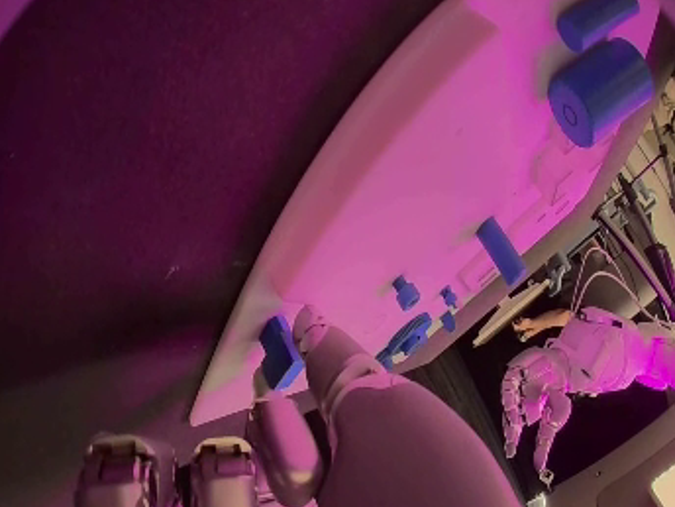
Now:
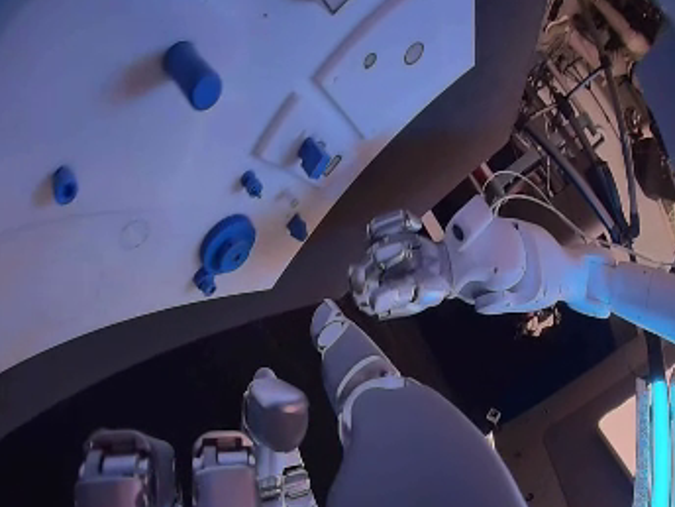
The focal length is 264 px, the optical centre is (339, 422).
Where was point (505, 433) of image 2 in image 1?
[557, 494]
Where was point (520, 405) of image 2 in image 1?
[574, 467]
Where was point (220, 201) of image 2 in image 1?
[424, 304]
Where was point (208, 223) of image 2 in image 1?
[409, 318]
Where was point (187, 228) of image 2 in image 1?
[398, 322]
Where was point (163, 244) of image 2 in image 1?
[381, 332]
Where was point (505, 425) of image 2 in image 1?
[558, 486]
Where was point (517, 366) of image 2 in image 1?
[571, 427]
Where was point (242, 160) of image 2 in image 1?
[450, 279]
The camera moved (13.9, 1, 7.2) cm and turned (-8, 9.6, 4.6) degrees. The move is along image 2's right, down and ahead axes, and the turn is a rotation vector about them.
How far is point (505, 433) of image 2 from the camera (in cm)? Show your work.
In image 1: (557, 494)
Lens distortion: too large to triangulate
Estimated depth ~ 213.3 cm
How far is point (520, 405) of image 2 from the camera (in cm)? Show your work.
In image 1: (574, 467)
Lens distortion: too large to triangulate
Estimated depth ~ 215.3 cm
